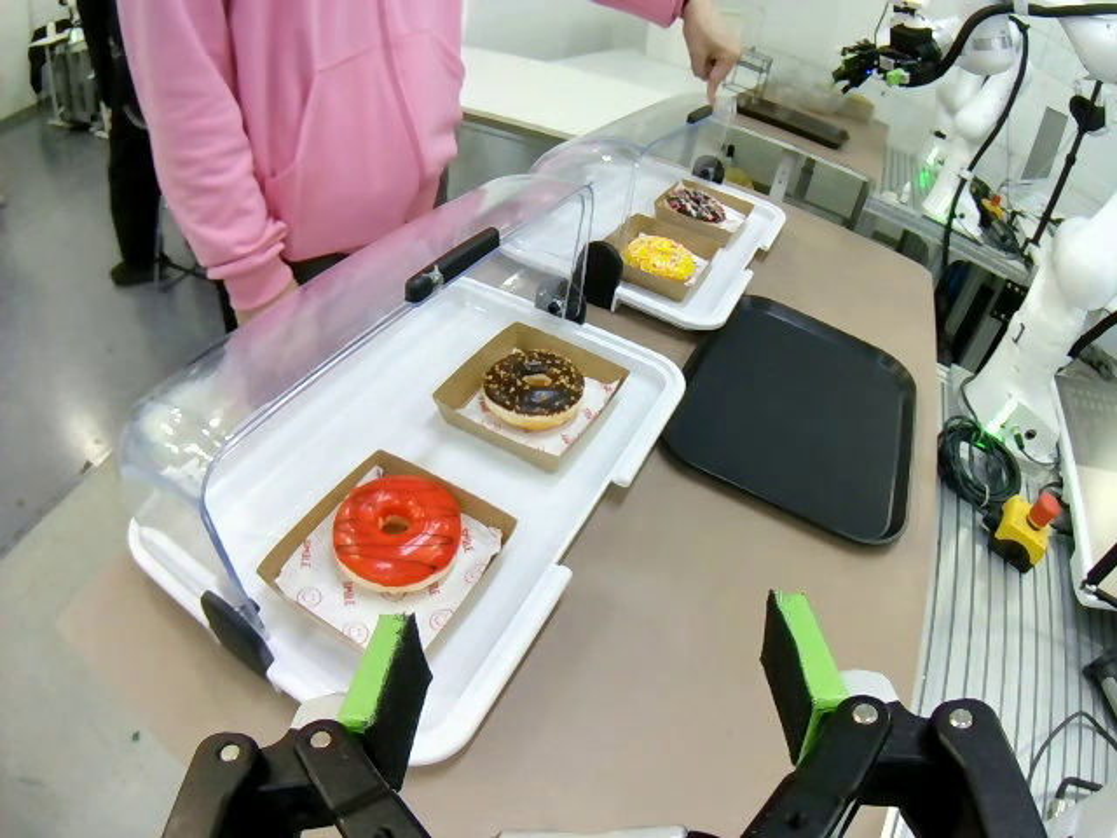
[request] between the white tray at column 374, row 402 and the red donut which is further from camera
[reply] the white tray
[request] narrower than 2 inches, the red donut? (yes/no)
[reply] no
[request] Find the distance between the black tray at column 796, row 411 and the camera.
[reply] 25.0 inches
